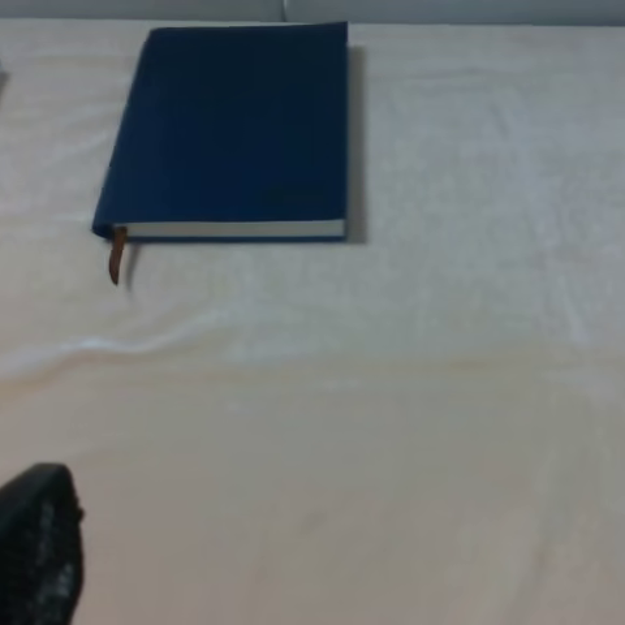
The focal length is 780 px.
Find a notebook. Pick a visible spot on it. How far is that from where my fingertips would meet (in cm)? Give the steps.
Where the fingertips would meet: pixel (381, 518), depth ≈ 12.0 cm
Notebook: pixel (231, 150), depth ≈ 52.1 cm
Forward = object depth − fingertip depth = 52.1 − 12.0 = 40.1 cm
Right of the fingertips ≈ -8.4 cm
Down from the fingertips ≈ -14.1 cm
Straight-line distance = √(forward² + right² + down²) = √(40.1² + (-8.4)² + (-14.1)²) = 43.3 cm
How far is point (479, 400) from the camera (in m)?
0.422
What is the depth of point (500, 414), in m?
0.416
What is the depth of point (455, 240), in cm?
49.6
